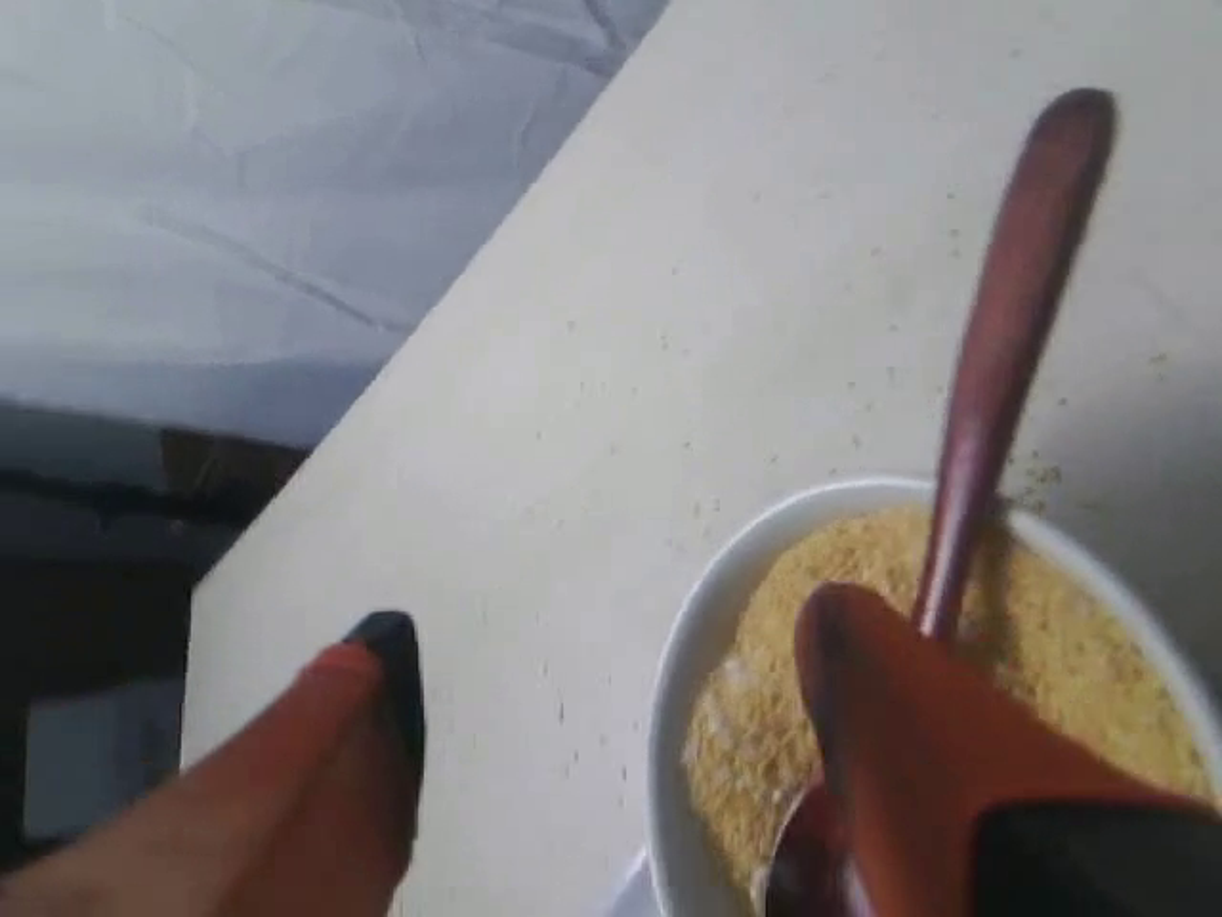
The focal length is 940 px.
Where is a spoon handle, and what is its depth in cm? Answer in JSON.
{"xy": [1003, 325], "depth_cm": 15.1}
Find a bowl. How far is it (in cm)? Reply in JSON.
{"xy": [692, 650], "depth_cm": 21.2}
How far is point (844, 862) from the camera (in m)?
0.178
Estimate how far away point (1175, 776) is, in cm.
13.6
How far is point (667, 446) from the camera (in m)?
0.317
